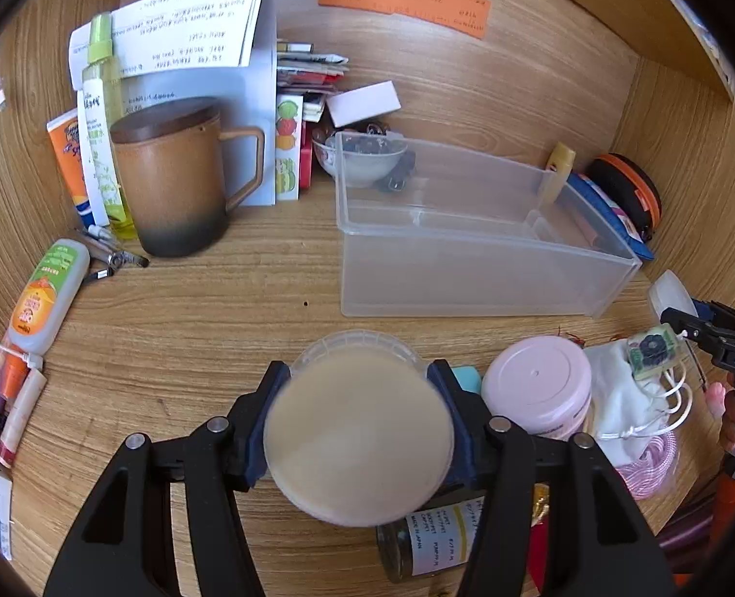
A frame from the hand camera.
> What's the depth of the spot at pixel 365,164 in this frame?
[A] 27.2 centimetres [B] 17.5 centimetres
[A]
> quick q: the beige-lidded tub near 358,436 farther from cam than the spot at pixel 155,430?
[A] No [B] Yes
[A]
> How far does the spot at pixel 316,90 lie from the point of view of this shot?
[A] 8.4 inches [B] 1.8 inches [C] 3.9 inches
[A]
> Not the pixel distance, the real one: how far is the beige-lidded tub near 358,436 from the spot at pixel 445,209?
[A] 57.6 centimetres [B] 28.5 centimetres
[B]
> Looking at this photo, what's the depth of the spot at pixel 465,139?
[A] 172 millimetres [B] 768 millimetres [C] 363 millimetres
[C]
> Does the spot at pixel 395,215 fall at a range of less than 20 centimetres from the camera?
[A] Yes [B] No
[B]
